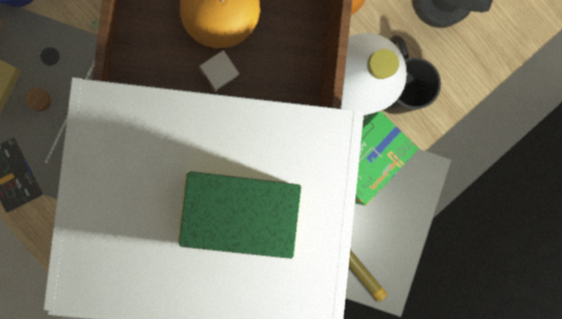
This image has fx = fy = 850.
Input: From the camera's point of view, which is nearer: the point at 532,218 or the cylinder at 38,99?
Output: The cylinder at 38,99
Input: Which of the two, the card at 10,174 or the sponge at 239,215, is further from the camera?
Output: The card
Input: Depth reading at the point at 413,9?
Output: Around 118.4 cm
